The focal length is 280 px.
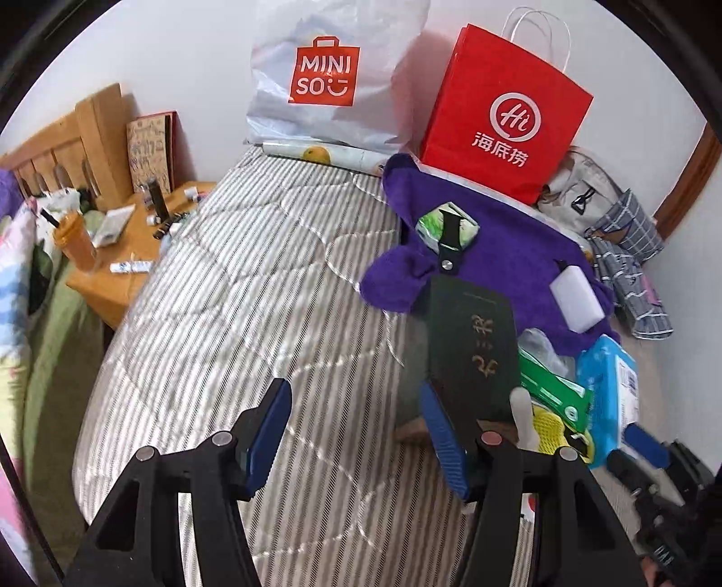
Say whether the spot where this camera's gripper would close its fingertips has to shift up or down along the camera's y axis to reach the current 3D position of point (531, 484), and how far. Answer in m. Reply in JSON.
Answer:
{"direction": "down", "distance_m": 0.017}

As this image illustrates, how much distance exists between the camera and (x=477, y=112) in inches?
11.96

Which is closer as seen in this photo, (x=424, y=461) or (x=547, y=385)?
(x=424, y=461)

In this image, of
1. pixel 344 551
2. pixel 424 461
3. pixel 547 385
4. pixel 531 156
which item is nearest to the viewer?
pixel 344 551

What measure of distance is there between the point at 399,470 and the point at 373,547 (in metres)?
0.067

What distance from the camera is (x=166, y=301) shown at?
0.218 m

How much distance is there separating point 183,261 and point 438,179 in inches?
13.20

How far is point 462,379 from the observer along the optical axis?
0.534 feet

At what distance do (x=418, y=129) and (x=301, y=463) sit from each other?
0.514 m

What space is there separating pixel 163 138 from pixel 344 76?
1.583 feet

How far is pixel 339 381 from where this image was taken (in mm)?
216

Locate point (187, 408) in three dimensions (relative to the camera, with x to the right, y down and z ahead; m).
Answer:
(-0.131, 0.073, 0.177)

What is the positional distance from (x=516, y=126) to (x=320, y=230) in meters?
0.346

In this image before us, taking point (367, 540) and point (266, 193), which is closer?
point (367, 540)

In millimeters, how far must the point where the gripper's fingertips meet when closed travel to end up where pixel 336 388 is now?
86

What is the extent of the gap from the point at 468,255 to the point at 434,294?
0.495ft

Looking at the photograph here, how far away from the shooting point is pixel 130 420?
158mm

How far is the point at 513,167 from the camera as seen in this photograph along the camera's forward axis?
361 millimetres

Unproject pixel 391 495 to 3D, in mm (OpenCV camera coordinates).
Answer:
(26, 135, 174)

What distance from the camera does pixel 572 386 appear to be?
0.212 metres

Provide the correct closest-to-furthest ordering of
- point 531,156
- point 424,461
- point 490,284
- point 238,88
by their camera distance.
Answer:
point 424,461 < point 490,284 < point 531,156 < point 238,88

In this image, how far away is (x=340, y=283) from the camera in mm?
266

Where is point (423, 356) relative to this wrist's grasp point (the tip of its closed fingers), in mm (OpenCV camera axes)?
(46, -6, 54)

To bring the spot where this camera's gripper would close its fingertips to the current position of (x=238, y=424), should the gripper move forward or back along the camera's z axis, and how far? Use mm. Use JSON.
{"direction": "back", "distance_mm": 48}

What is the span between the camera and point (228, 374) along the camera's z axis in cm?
20.0

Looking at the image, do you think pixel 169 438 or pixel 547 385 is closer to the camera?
pixel 169 438

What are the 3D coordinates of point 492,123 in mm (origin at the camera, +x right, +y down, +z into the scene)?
(207, -290, 312)
